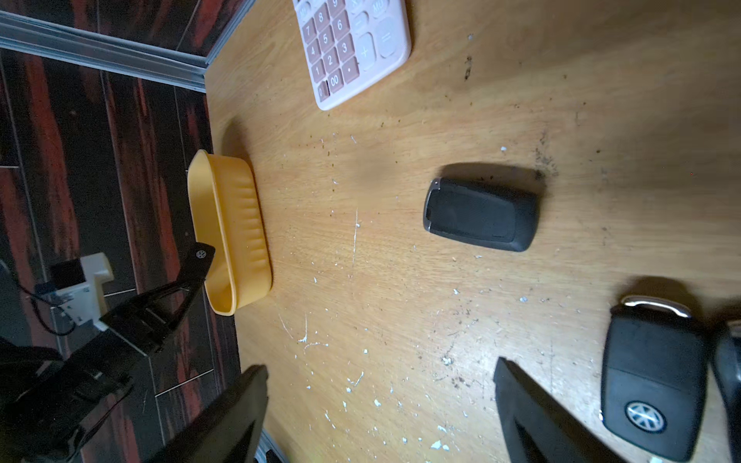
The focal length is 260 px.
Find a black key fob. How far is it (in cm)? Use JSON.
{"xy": [479, 214], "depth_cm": 16.1}
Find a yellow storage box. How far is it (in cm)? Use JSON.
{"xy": [225, 206], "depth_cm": 37.6}
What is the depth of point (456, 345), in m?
0.20
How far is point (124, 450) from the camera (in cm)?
53.1
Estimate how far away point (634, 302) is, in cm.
12.3
